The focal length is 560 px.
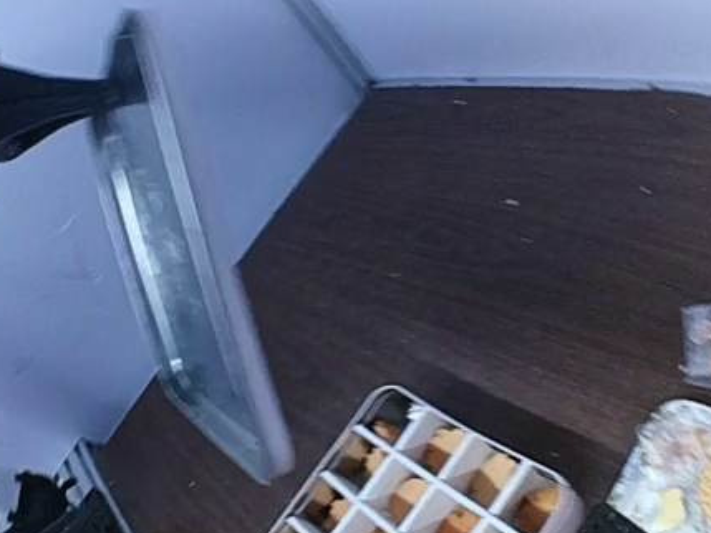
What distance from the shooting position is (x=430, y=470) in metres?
0.413

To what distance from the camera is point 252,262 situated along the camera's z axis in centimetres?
75.4

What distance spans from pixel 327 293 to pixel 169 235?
0.398m

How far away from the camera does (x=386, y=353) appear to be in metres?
0.528

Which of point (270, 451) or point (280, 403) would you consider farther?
point (280, 403)

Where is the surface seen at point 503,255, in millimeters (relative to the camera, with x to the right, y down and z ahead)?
(139, -10, 518)

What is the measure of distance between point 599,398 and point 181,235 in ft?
1.059

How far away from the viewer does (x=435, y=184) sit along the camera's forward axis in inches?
25.01

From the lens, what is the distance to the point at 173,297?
0.264 meters

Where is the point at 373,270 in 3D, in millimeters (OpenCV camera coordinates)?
(20, 4, 609)

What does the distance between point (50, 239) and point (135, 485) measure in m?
0.335

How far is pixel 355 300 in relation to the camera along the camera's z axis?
597 millimetres

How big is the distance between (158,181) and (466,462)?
0.915ft

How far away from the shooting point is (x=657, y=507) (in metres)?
0.306

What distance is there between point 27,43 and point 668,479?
0.785m

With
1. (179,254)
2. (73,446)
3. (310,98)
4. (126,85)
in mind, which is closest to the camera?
(179,254)

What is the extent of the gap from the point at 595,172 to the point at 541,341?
184 millimetres

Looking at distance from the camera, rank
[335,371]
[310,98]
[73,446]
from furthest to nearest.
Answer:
[310,98], [73,446], [335,371]

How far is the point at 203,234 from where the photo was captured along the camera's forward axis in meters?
0.179

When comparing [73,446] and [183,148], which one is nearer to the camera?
[183,148]

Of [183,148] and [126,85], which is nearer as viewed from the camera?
[183,148]

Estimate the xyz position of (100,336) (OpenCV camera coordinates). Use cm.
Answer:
(-35.8, 10.1, 73.3)

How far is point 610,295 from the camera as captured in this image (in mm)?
426
